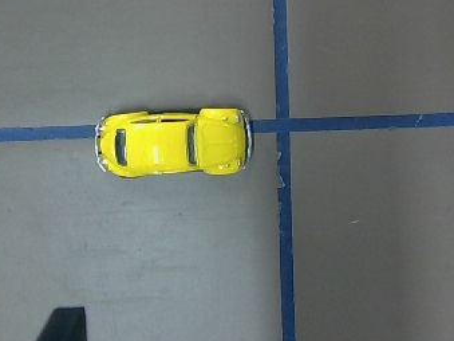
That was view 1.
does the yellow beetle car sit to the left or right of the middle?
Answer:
left
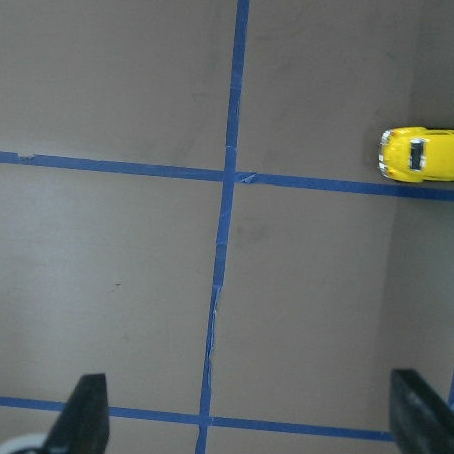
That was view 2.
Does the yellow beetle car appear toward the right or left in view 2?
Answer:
right
